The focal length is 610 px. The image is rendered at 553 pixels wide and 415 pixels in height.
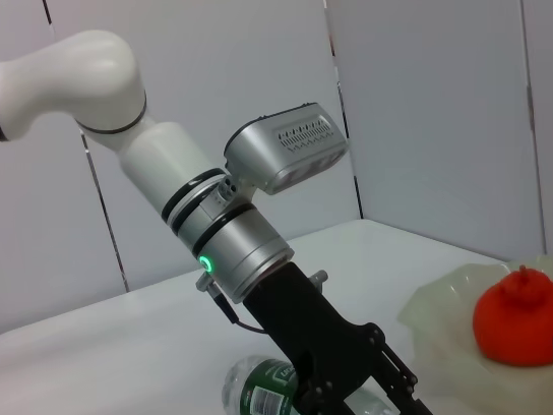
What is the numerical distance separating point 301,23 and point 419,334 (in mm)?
609

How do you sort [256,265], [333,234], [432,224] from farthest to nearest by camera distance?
[333,234] → [432,224] → [256,265]

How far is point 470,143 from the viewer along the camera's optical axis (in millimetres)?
759

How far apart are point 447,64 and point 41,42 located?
542 millimetres

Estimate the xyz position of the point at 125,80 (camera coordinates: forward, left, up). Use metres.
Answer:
(0.428, 0.103, 0.087)

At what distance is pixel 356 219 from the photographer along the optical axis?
107.4 centimetres

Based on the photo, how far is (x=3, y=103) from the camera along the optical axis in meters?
0.427

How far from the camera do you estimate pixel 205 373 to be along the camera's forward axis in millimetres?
636

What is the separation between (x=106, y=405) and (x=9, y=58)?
0.495 meters

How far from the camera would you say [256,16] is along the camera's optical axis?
0.954 metres

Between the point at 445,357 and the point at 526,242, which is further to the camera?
the point at 526,242

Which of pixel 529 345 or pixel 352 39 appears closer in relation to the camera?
pixel 529 345

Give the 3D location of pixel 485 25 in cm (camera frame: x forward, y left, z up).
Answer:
(68.4, -23.2, 20.2)

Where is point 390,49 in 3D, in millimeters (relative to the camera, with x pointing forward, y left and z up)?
(859, -160, 221)

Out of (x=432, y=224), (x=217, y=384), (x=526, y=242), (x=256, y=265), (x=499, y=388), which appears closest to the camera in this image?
(x=256, y=265)

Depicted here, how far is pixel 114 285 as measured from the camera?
3.106 ft

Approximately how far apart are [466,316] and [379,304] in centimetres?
14.3

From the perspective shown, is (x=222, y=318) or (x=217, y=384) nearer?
(x=217, y=384)

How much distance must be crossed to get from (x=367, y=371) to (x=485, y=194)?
1.451 feet

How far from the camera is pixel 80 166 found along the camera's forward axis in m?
0.901

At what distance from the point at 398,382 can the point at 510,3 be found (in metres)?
0.439

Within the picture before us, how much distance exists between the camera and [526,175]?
687mm

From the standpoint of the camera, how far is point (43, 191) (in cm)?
88.9
